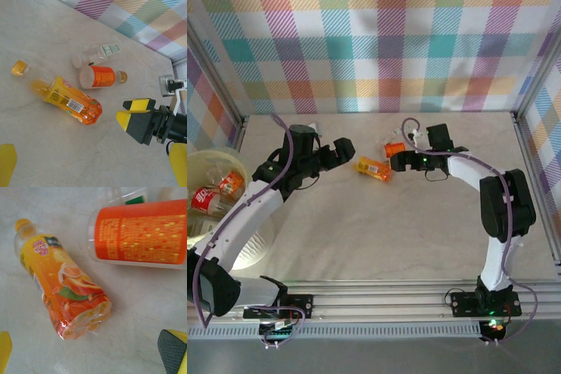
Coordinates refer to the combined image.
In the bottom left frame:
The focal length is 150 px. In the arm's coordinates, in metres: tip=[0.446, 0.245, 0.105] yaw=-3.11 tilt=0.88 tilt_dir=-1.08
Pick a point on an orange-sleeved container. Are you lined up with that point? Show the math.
Orange-sleeved container: at (140, 233)
Going straight down, the gripper lands at: (123, 334)
Error right in the image ≈ 0.036 m
Error up in the image ≈ 0.078 m
Image right, in the arm's axes = (cos(yaw), sin(yaw)) = (cos(-3.11), sin(-3.11)) = (-1.000, -0.032)
Image up, in the arm's axes = (-sin(yaw), cos(yaw)) = (0.032, -1.000)
Move = error right · image right + error up · image up = 0.036 · (-1.000, -0.032) + 0.078 · (0.032, -1.000) = (-0.034, -0.079) m
Goal = tip + move = (0.446, 0.245) + (-0.034, -0.079) = (0.412, 0.166) m
Length of the move = √((-0.034)² + (-0.079)²) = 0.086 m
Lined up (within 0.02 m)? 0.086 ≥ 0.02, so no
